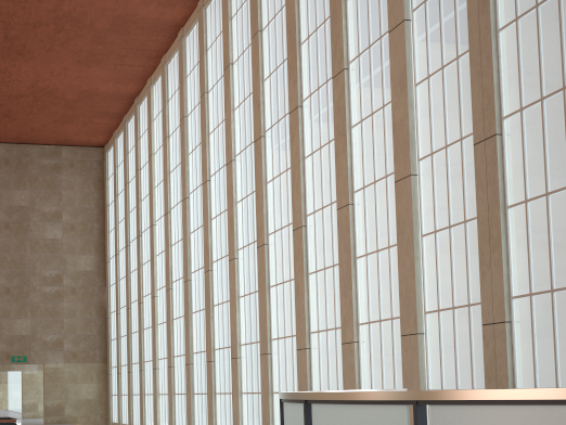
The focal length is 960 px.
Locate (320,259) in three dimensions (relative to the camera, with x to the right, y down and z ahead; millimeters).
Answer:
(1023, 1315, 26745)

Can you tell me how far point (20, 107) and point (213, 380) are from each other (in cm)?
2296

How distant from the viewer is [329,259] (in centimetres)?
2617

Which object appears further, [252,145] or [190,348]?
[190,348]

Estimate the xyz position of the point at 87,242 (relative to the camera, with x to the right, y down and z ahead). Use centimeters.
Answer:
(-1222, 183, 5932)

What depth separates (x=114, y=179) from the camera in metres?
57.0

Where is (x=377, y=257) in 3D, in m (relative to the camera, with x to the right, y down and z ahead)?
(2.26, 1.09, 23.29)

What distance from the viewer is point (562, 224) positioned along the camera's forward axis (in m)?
16.8

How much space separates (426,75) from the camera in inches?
847

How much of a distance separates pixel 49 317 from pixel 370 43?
38.7 meters

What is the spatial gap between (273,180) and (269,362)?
5.74 meters

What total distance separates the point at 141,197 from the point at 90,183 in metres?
11.3

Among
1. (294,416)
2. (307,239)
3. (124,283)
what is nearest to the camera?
(294,416)

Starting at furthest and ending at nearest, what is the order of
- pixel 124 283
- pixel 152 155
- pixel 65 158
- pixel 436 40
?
pixel 65 158
pixel 124 283
pixel 152 155
pixel 436 40

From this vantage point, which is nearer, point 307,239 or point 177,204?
point 307,239

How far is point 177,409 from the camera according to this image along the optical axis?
137 feet

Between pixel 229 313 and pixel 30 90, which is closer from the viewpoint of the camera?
pixel 229 313

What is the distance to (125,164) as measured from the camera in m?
53.8

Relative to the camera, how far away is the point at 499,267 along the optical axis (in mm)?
18196

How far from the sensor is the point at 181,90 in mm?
41731

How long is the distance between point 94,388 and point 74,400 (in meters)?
1.47

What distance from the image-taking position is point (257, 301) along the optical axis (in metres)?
31.7

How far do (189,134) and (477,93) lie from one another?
75.5 ft
